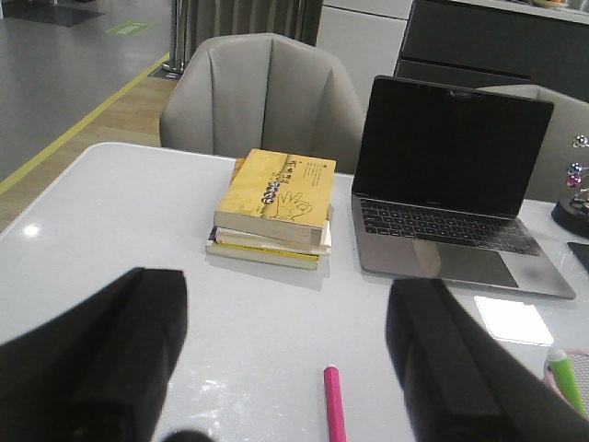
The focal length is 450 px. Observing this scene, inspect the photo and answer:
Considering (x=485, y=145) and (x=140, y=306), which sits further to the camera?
(x=485, y=145)

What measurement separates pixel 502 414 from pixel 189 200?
68.3 cm

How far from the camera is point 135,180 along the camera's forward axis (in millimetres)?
745

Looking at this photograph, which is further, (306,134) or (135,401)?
(306,134)

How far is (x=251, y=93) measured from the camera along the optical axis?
3.622ft

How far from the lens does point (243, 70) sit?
1.083 m

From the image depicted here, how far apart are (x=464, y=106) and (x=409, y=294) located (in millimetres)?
708

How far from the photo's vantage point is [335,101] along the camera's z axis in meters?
1.071

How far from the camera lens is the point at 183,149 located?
3.371 ft

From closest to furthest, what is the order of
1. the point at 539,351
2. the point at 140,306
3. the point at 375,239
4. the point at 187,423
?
the point at 140,306, the point at 187,423, the point at 539,351, the point at 375,239

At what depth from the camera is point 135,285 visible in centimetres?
10.2

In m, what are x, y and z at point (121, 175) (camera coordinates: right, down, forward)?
(-0.289, -0.042, 0.752)

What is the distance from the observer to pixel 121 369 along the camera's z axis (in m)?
0.076

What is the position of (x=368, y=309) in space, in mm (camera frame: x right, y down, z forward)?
(91, 136, 563)

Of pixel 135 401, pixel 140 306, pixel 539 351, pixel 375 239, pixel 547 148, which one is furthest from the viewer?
pixel 547 148

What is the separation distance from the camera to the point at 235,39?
3.549ft

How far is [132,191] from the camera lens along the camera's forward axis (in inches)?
28.21

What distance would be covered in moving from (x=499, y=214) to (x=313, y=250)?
15.55 inches

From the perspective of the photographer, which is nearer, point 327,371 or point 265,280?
point 327,371

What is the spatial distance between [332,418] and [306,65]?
85.4cm

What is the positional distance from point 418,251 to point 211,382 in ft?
1.188

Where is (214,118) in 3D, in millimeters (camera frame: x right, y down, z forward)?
(-192, -196, 1080)

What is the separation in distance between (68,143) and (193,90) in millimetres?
1759
